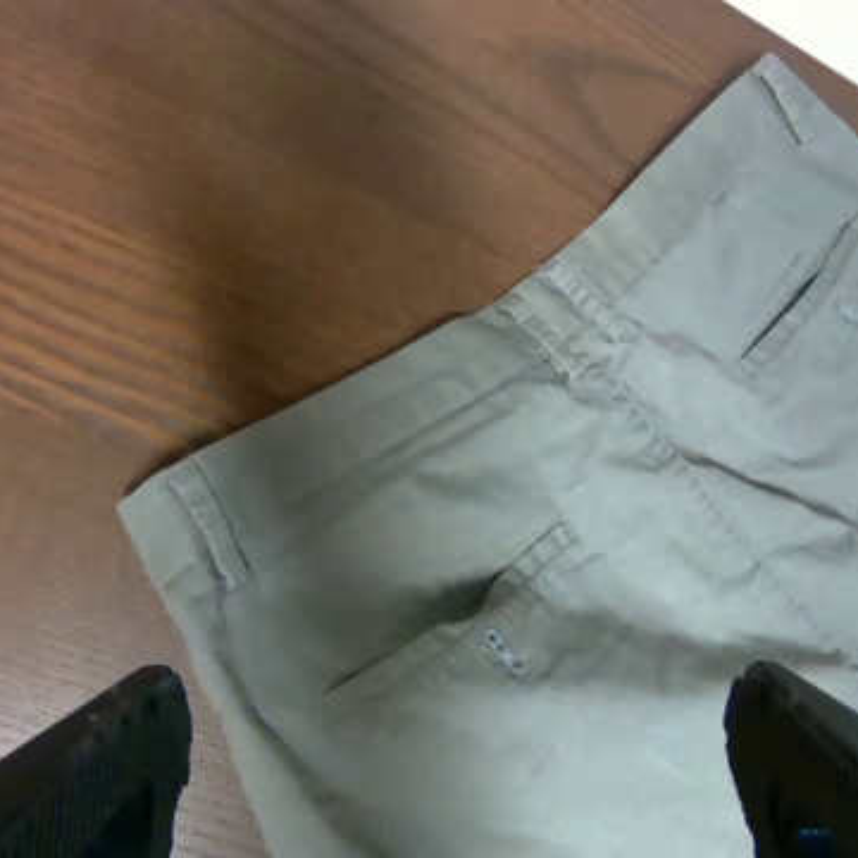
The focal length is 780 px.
How far forward must the end effector still travel before its fingertips draw level with the pale khaki shorts at (732, 456)?

28.7 cm

Please say if the pale khaki shorts at (732, 456) is on the left or right of the tool.

right

